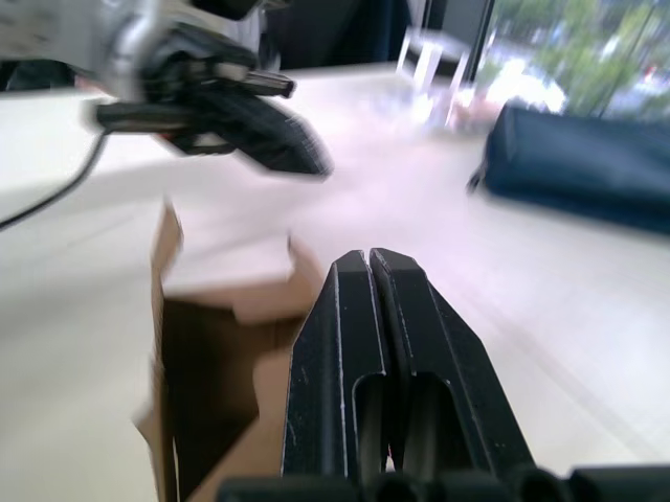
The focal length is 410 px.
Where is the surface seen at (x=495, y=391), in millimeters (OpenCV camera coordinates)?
(23, 21, 60)

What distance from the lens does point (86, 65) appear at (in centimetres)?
22.0

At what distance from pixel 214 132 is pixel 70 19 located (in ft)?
0.301

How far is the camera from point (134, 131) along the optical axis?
0.677 feet

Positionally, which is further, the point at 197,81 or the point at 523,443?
the point at 197,81

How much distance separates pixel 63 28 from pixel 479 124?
1.551 ft

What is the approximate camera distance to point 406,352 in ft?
0.204

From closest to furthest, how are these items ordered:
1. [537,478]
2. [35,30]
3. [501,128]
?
[537,478]
[35,30]
[501,128]

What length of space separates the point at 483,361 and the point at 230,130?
194mm

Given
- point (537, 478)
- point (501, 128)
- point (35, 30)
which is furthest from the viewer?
point (501, 128)

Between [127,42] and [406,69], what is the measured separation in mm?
570

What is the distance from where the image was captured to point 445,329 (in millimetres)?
66

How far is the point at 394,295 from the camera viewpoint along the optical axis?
0.234 ft

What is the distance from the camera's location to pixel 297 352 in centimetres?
6.5

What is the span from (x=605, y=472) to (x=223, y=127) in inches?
8.46

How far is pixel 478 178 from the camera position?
443 mm

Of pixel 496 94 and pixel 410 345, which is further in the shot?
pixel 496 94

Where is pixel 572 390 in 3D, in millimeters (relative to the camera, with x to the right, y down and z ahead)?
(139, 83, 241)

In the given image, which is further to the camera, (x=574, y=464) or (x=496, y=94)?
(x=496, y=94)

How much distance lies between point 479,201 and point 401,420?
1.243 ft

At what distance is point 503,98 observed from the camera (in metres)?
0.551

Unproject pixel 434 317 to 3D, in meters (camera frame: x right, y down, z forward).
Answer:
(0.016, 0.011, 0.067)

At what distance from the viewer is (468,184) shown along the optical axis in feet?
1.417
